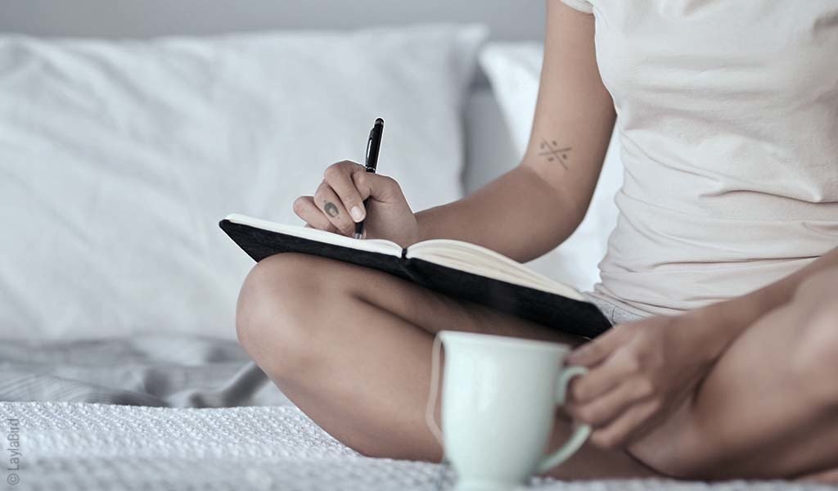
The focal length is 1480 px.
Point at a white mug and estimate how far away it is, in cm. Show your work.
Pixel: (499, 408)
Edges: (496, 336), (506, 490)
Size in the image = √((506 - 496)² + (490 - 336)²) = 154 px
True size ≈ 9.9 cm
Depth = focal length × true size / size in the image = 1480 × 9.9 / 154 = 95.1 cm
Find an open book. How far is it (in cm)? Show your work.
Pixel: (433, 271)
Edges: (222, 220), (607, 321)
Size in the image = √((607 - 222)² + (321 - 220)²) = 398 px
True size ≈ 30.2 cm
Depth = focal length × true size / size in the image = 1480 × 30.2 / 398 = 112.3 cm
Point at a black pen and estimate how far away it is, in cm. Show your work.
Pixel: (371, 164)
Edges: (358, 238), (379, 118)
Size in the image = √((379 - 358)² + (238 - 118)²) = 122 px
True size ≈ 10.9 cm
Depth = focal length × true size / size in the image = 1480 × 10.9 / 122 = 132.2 cm
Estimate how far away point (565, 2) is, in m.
1.405
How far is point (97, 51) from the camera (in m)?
1.930
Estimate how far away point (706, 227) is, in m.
1.277
